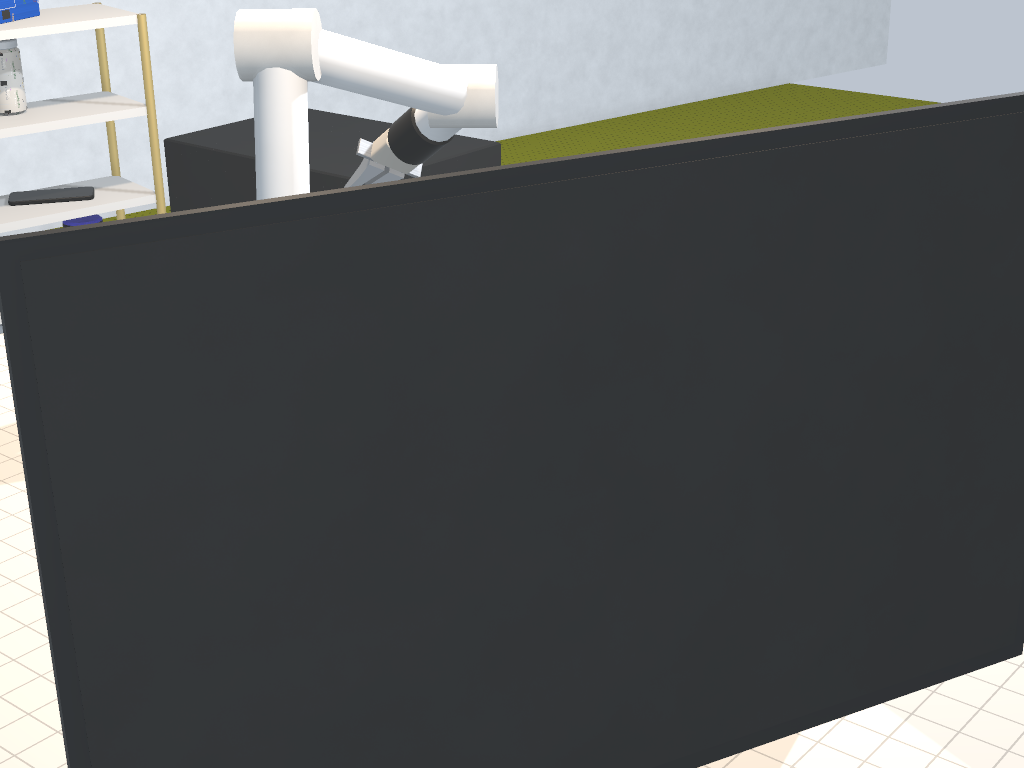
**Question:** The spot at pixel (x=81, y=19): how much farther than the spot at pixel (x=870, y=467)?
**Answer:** about 184.0 centimetres

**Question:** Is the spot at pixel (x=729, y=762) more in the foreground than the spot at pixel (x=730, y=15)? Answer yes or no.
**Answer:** yes

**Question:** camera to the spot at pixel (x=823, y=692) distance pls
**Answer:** about 89.9 centimetres

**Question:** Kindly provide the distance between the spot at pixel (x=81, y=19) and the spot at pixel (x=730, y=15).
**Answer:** about 371.8 centimetres

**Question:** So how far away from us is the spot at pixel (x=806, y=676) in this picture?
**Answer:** about 88.8 centimetres

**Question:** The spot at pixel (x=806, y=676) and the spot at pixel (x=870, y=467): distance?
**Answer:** about 13.0 centimetres

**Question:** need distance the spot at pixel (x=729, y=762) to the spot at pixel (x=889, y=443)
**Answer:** about 30.9 centimetres

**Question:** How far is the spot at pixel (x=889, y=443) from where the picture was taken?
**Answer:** about 85.6 centimetres

